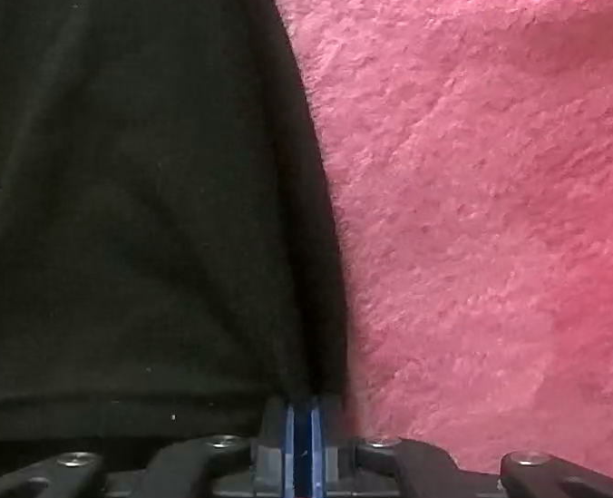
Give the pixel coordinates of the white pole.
I can't answer that: there isn't a white pole in the photo.
